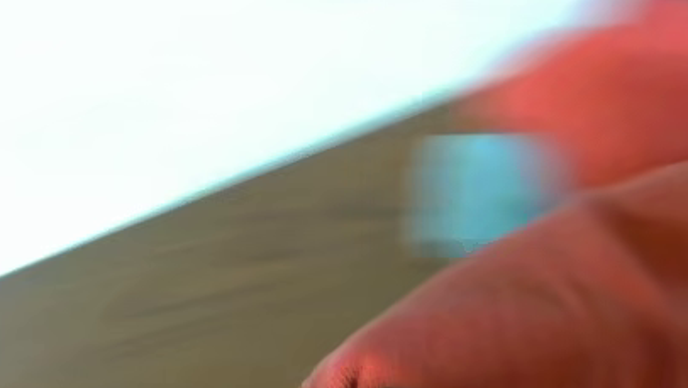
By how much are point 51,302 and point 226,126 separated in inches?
11.75

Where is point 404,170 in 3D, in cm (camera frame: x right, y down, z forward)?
(5.0, -1.9, 46.5)

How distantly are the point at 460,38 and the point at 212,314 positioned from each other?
0.301 meters

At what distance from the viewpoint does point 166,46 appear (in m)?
0.409

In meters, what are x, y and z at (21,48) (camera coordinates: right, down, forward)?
(-0.238, -0.107, 0.408)

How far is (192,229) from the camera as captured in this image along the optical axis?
0.543 m

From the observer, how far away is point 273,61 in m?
0.426

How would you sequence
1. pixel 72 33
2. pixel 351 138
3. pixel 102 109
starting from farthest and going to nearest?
pixel 351 138
pixel 102 109
pixel 72 33

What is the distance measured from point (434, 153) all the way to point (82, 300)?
1.274ft

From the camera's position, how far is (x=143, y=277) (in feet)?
1.756

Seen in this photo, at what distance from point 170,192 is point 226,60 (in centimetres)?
17.0

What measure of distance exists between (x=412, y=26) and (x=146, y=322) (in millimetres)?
346

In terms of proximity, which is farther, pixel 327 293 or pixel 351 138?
pixel 351 138

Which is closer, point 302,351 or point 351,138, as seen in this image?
point 302,351

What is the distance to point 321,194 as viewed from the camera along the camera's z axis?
49.2 centimetres

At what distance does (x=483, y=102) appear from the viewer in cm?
45.1

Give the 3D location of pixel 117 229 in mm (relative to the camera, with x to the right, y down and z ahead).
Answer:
(-245, 39, 589)

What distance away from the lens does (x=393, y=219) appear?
44.0 cm

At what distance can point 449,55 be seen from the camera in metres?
0.435

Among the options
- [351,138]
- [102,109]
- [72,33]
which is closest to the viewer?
[72,33]

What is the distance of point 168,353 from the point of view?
1.521 ft

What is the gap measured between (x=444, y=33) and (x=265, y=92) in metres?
0.146
